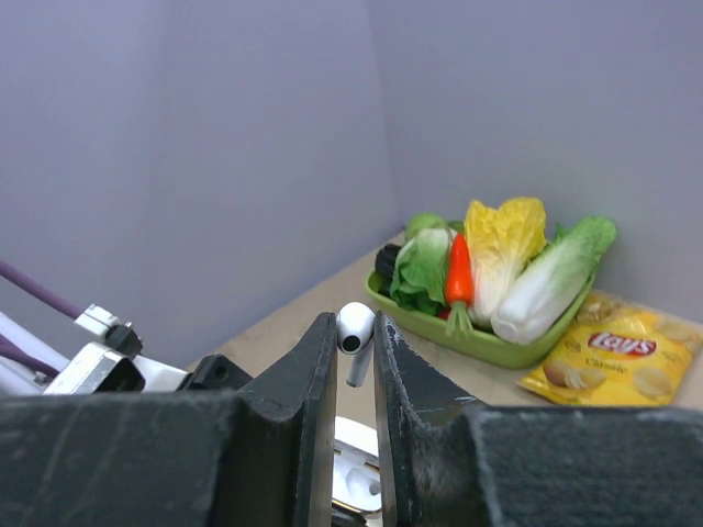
Is it pixel (x=588, y=115) or pixel (x=478, y=157) that's farther from the camera? -> Pixel (x=478, y=157) is farther.
farther from camera: pixel (x=123, y=277) or pixel (x=445, y=186)? -> I'd go with pixel (x=445, y=186).
Could you estimate how far pixel (x=291, y=446) is from the camera? -> It's roughly 4.9 cm from the lens.
How far would I have to move to get from pixel (x=291, y=446) to pixel (x=123, y=277) in a straight line? -> I get 78.8 cm.
Depth reading at pixel (x=366, y=22)? -> About 88.4 cm.
